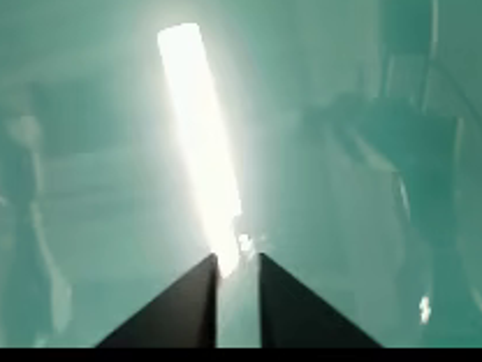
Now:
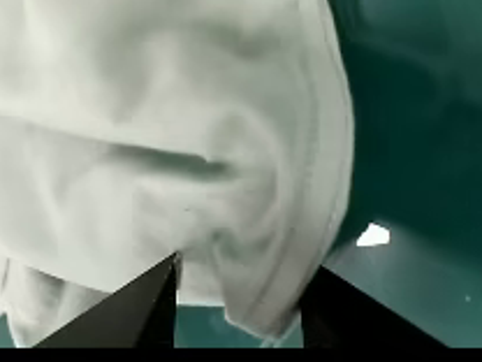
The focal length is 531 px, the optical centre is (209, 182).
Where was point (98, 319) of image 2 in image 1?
on the gripper
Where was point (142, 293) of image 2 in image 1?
on the gripper
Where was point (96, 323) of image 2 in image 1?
on the gripper
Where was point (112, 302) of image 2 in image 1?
on the gripper
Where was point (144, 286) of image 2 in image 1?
on the gripper
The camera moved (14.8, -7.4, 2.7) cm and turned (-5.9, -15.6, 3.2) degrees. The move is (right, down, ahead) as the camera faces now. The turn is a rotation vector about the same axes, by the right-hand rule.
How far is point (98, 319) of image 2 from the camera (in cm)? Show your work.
Match in image 1: it moves with the camera, so can't triangulate
Depth by eye ≈ 12.2 cm
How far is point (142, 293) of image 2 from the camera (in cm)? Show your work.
Match in image 1: it moves with the camera, so can't triangulate
Depth by eye ≈ 13.5 cm
